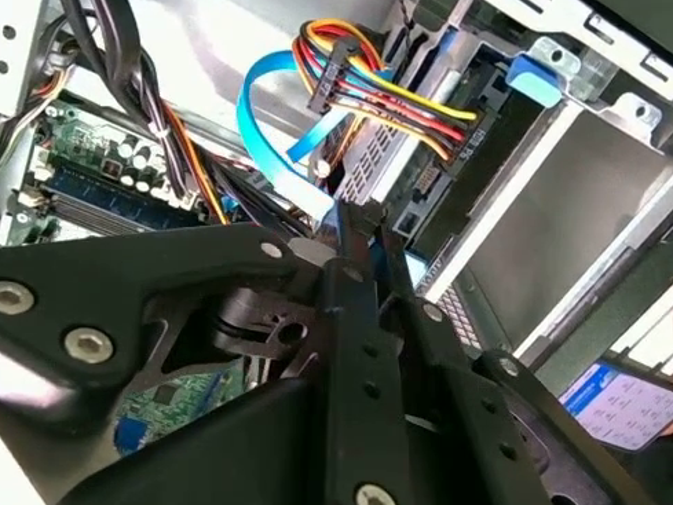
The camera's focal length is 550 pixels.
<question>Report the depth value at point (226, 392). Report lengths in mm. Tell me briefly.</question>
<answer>366 mm, roughly.</answer>
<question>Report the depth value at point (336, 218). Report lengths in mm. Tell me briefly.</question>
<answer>150 mm, roughly.</answer>
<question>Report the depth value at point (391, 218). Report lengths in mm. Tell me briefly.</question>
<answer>199 mm, roughly.</answer>
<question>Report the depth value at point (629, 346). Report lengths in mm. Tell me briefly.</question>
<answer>447 mm, roughly.</answer>
